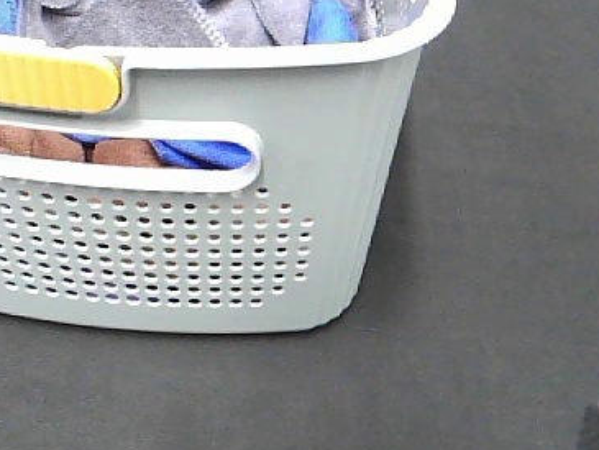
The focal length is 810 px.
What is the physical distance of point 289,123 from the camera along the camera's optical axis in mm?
308

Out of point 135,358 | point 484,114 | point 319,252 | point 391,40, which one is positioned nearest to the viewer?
point 391,40

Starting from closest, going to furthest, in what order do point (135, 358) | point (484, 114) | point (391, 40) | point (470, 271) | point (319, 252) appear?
point (391, 40)
point (319, 252)
point (135, 358)
point (470, 271)
point (484, 114)

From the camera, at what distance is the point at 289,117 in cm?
30.5

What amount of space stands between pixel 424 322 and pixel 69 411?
0.631ft

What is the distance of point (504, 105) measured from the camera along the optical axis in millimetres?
574

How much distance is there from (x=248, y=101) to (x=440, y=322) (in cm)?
20.3

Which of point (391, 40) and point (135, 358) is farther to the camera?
point (135, 358)

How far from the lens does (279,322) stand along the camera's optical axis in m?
0.42

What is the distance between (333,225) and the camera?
1.192 ft

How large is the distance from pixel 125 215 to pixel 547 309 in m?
0.25

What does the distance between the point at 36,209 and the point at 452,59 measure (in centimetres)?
36.5

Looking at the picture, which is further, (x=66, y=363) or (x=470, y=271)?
(x=470, y=271)

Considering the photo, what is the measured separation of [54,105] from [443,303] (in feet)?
0.83

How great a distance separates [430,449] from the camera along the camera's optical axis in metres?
0.40

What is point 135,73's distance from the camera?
0.920 ft

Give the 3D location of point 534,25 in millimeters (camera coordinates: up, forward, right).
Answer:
(153, 642, 179)

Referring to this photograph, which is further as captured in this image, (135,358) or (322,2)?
(322,2)

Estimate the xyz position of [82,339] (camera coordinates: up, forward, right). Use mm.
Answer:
(-60, 420, -114)

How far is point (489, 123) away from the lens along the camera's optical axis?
1.842 ft

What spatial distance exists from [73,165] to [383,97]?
0.12m

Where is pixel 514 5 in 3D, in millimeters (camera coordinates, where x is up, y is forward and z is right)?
(172, 658, 168)

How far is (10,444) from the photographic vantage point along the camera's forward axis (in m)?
0.38
